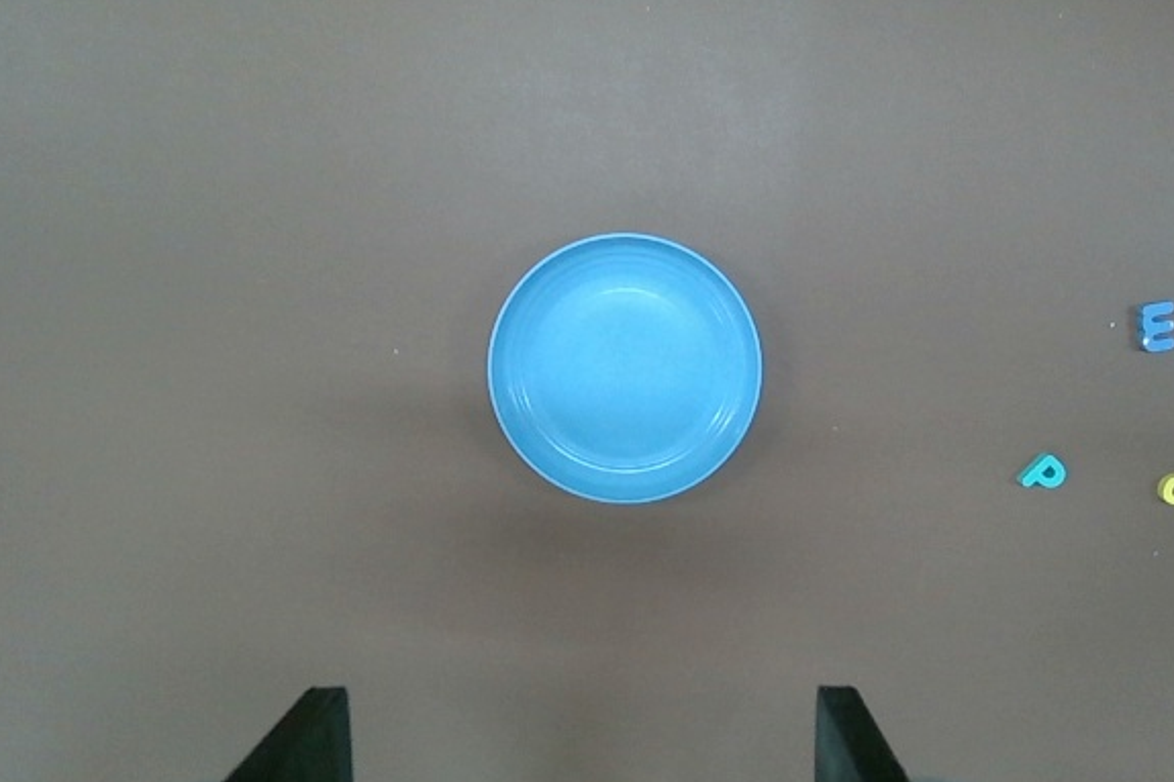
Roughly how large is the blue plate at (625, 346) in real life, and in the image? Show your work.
True span: about 19.5 cm
Edges: (488, 368), (760, 368)
Span in the image = 760 - 488 = 272 px
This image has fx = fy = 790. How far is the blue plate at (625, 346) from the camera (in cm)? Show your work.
Distance = focal length * true span / span in the image = 790 * 19.5 / 272 = 56.6 cm
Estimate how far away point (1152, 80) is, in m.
0.555
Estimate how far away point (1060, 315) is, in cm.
58.8
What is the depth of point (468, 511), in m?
0.616
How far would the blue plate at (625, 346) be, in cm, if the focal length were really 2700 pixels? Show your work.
Distance = focal length * true span / span in the image = 2700 * 19.5 / 272 = 193.6 cm
